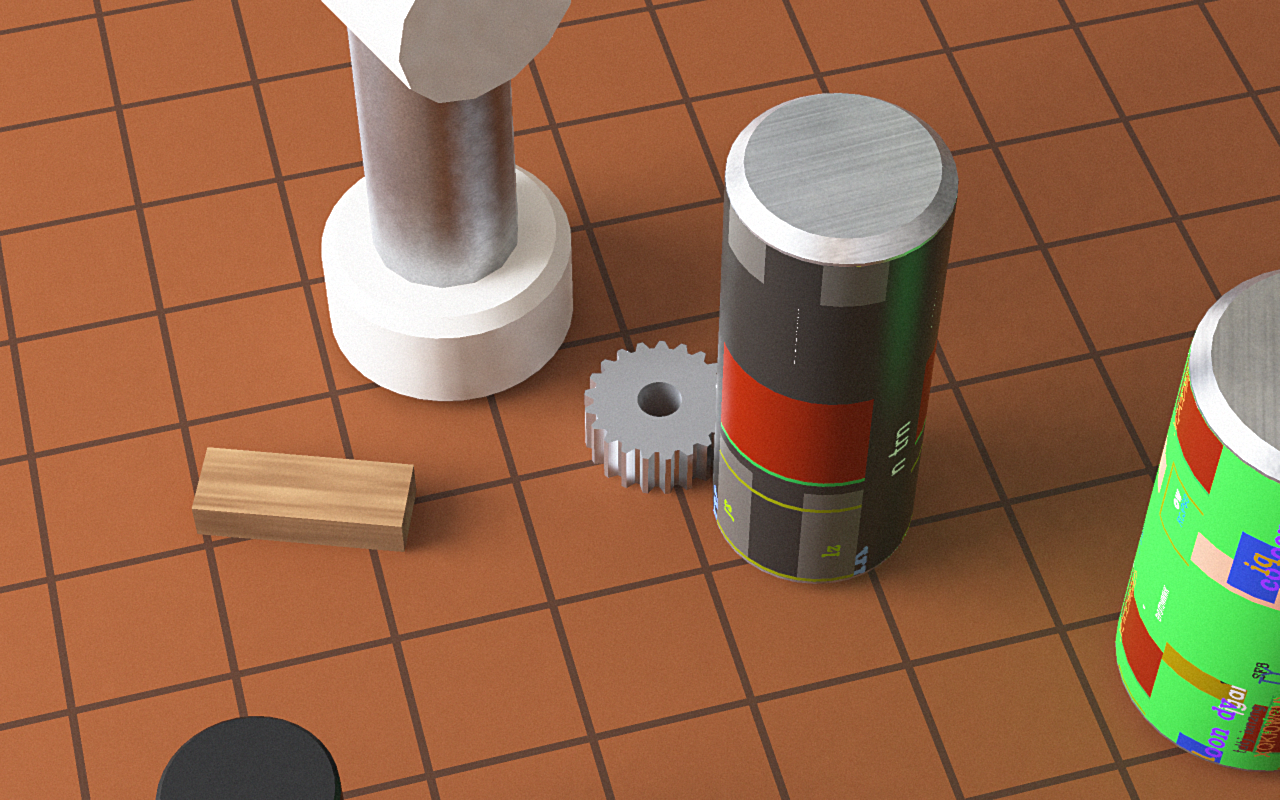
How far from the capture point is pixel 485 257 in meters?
0.702

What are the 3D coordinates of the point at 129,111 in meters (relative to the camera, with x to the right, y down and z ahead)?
(-0.154, -0.087, 0.794)

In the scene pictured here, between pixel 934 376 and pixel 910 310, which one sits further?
pixel 934 376

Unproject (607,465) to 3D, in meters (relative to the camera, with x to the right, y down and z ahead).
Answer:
(-0.009, 0.018, 0.705)

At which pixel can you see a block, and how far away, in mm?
(305, 499), 691 mm

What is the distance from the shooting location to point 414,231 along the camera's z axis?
2.261 feet

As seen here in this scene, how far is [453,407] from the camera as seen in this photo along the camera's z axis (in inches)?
28.52

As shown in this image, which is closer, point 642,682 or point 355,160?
point 642,682

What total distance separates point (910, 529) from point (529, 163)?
169mm

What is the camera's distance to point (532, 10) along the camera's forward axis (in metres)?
0.632

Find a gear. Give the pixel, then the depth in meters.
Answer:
(653, 417), 0.703 meters

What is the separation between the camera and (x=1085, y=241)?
2.500 ft

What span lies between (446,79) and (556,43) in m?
0.187

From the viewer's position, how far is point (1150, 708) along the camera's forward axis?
65.4 centimetres

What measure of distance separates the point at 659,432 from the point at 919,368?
95 mm

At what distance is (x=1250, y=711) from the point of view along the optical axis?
2.064 feet

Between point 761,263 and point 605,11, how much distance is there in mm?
245

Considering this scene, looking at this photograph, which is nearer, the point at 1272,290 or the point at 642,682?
the point at 1272,290

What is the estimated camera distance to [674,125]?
0.790 metres
